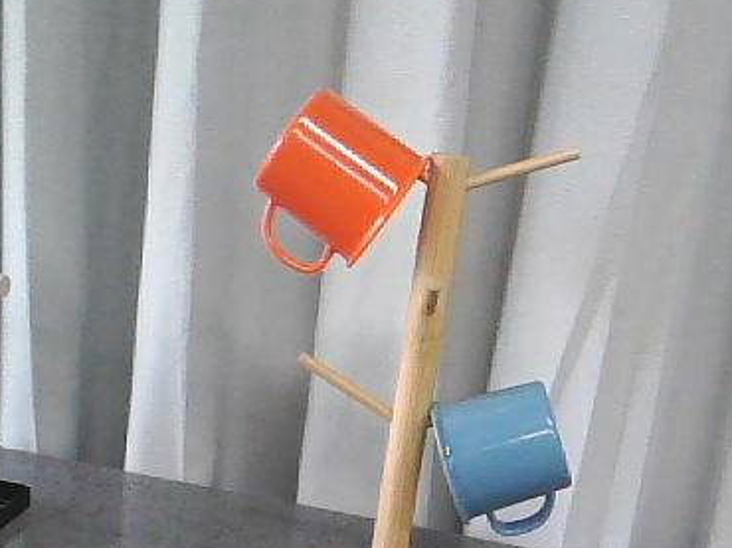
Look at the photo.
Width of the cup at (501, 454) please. about 2.6 inches
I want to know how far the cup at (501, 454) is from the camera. about 21.4 inches
